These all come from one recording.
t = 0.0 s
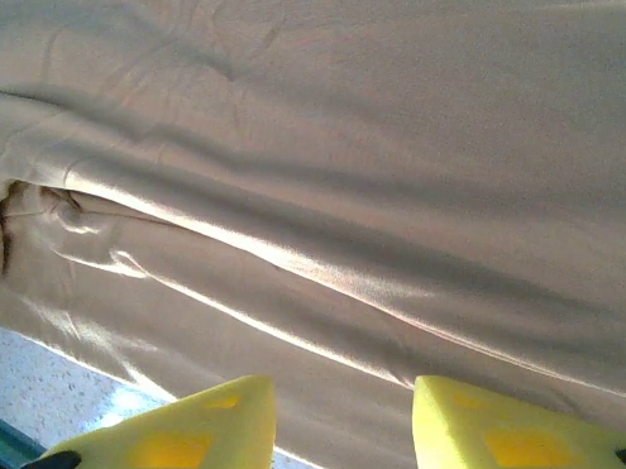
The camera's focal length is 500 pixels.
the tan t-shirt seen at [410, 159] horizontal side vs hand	Right
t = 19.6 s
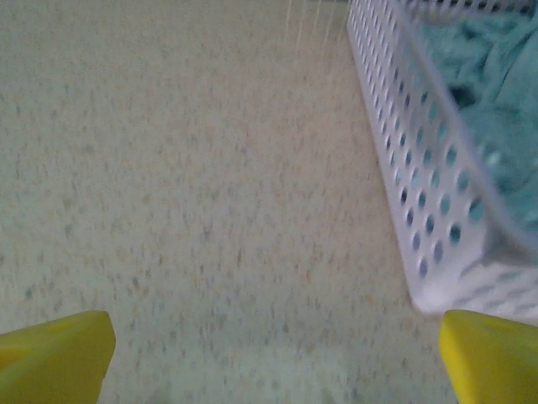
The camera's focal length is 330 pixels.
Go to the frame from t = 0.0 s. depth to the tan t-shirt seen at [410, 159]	169 mm
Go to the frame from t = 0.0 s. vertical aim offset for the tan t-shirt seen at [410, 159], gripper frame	14 mm up
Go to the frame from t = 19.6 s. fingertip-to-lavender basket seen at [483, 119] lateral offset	144 mm to the right
